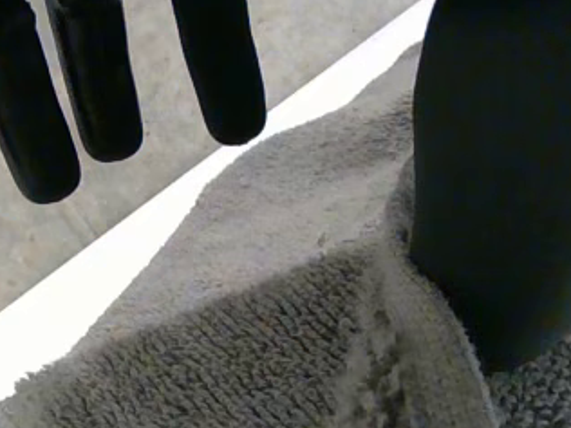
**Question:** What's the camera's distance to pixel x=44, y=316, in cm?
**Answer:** approximately 53.6 centimeters

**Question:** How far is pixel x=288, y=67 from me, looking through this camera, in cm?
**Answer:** approximately 81.1 centimeters

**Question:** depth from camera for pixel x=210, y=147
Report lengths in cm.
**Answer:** approximately 75.5 centimeters

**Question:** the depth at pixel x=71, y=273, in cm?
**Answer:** approximately 61.0 centimeters

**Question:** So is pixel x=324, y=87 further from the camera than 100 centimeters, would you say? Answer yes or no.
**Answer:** no

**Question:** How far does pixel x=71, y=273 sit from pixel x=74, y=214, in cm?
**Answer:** approximately 8.4 centimeters

